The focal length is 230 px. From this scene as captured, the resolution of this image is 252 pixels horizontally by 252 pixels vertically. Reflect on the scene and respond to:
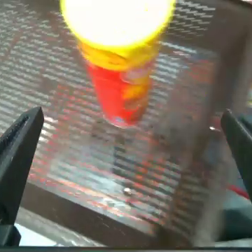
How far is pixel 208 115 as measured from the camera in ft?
1.06

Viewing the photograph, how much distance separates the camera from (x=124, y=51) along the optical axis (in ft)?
0.47

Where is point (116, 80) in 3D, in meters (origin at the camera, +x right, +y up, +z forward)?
(-0.008, 0.036, 0.181)

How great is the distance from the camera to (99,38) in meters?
0.14

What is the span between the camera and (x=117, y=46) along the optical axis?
0.14 metres

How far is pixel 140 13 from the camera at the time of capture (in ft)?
0.47

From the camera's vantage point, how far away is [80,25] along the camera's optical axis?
14.2 centimetres

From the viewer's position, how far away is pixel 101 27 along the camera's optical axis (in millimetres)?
141

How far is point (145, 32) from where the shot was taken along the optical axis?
13.9cm

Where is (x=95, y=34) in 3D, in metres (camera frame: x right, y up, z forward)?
(-0.019, 0.056, 0.140)

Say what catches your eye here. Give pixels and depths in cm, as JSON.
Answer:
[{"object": "chip can", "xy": [121, 77], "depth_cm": 17.7}]
